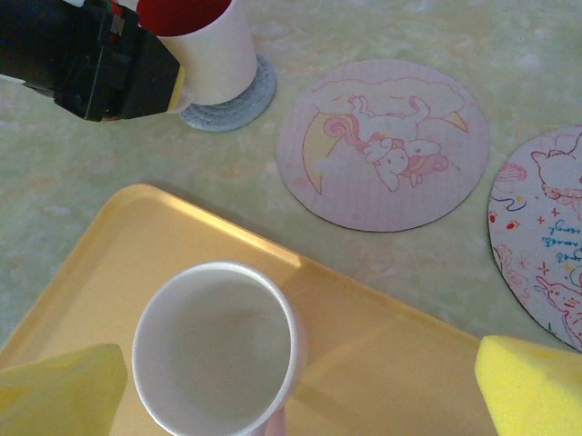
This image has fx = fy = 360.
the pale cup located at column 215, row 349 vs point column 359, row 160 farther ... Point column 359, row 160.
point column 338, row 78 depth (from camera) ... 34.3 cm.
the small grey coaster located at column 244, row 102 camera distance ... 34.7 cm.
